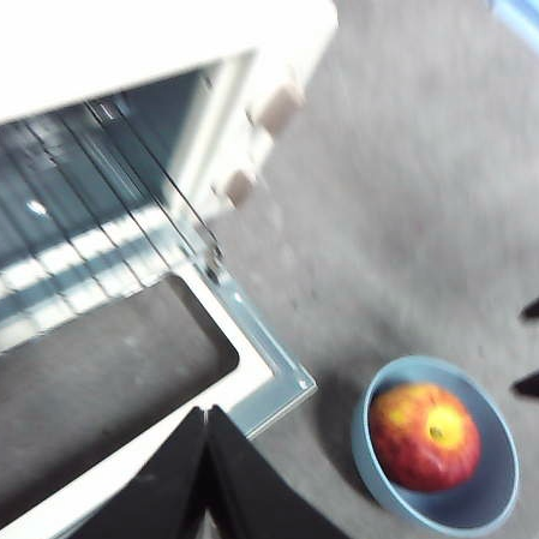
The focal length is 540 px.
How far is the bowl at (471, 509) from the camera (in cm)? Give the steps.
Real size ≈ 12.2 cm
Edges: (357, 405), (518, 486)
Size in the image = sqrt((518 - 357)^2 + (486 - 405)^2) = 180 px
Distance = focal length * real size / size in the image = 540 * 12.2 / 180 = 36.6 cm
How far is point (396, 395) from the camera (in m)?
0.402
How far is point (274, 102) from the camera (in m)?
0.334
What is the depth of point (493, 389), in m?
0.496
